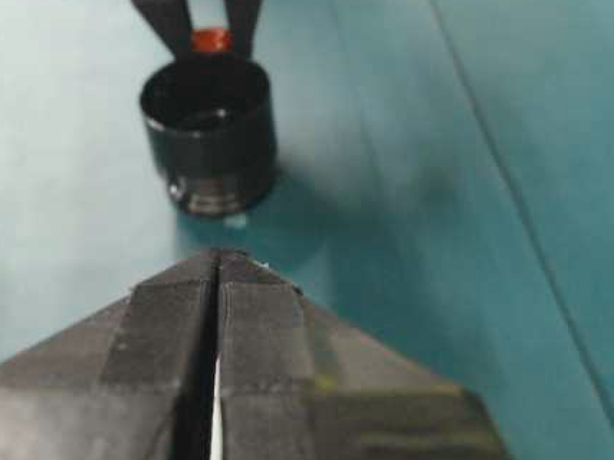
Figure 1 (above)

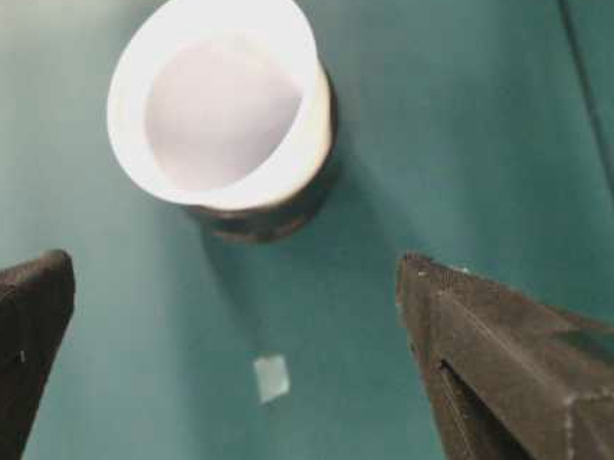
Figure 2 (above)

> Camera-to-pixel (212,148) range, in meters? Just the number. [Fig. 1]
0.466
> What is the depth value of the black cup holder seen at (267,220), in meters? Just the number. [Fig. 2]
0.340
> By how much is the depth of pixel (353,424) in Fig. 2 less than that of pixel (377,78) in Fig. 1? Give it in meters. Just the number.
0.243
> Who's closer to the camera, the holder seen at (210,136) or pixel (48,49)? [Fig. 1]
holder seen at (210,136)
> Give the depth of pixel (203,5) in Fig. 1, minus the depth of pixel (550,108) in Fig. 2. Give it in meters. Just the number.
0.307
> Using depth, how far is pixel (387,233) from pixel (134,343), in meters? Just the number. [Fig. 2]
0.114
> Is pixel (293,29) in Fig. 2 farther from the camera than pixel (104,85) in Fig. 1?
No
